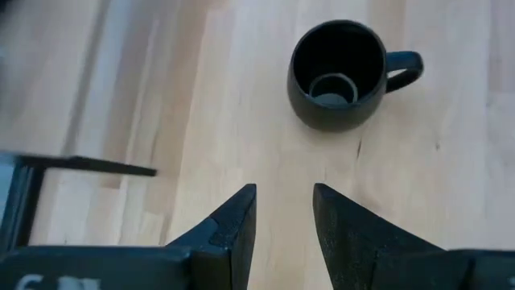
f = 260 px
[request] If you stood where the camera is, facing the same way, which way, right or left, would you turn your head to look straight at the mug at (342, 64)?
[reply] Right.
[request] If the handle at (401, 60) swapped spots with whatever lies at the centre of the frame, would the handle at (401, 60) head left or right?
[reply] Left.
